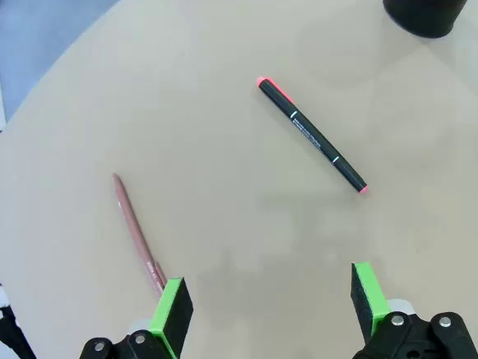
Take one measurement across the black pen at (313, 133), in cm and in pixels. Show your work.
Real size ≈ 13.8 cm
Opposite edges: (260, 77), (367, 190)
Size in the image = √((367 − 260)² + (190 − 77)²) = 156 px
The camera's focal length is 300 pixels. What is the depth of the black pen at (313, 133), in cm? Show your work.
Depth = focal length × real size / size in the image = 300 × 13.8 / 156 = 26.5 cm
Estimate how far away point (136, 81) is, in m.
0.289
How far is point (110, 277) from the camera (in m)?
0.271
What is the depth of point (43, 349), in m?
0.280
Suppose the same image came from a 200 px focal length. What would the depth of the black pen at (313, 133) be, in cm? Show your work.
Depth = focal length × real size / size in the image = 200 × 13.8 / 156 = 17.7 cm
